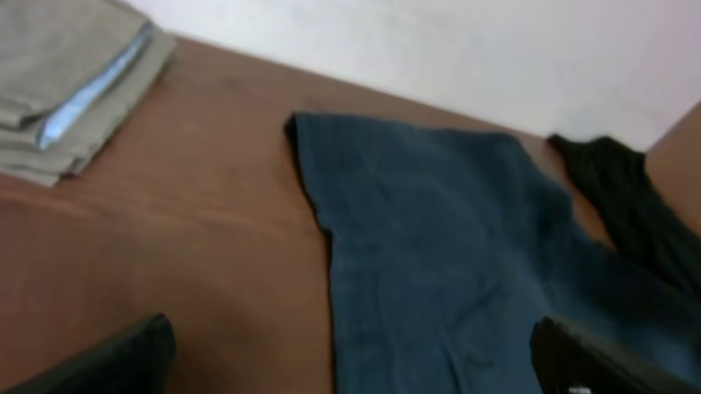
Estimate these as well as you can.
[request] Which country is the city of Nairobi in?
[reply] Nairobi is in Kenya.
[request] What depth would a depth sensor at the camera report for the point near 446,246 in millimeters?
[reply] 407 mm
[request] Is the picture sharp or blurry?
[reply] The picture is blurry, with soft edges throughout.
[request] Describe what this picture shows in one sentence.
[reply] A dark blue cloth lies on a brown surface between two dark gripper fingers, with folded greyish-beige fabric at the upper left and a black cloth-like item at the right.
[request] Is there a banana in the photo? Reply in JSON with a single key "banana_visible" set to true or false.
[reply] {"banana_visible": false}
